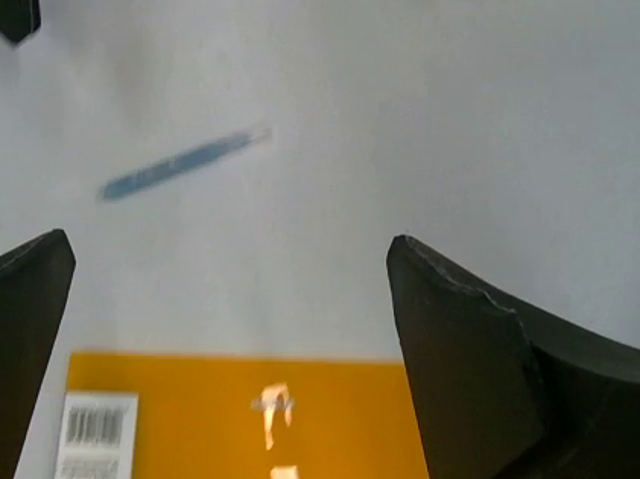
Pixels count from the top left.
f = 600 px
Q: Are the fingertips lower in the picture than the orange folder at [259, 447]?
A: No.
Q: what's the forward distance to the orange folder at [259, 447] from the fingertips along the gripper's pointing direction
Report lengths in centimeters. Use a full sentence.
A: Depth-wise, along the approach, the orange folder at [259, 447] lies in front of the fingers by 1.4 cm.
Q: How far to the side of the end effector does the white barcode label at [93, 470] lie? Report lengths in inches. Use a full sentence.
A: In the left-right direction, the white barcode label at [93, 470] is displaced from the claw by 3.2 in to the left.
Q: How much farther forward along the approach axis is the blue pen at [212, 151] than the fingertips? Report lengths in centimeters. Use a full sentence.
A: Projected onto the approach axis, the distance from the fingertips to the blue pen at [212, 151] comes to 19.2 cm.
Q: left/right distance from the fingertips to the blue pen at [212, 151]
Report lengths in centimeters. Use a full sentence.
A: Measured sideways from the fingers, the position of the blue pen at [212, 151] is 2.4 cm to the left.
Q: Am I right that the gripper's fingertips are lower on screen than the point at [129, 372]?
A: No.
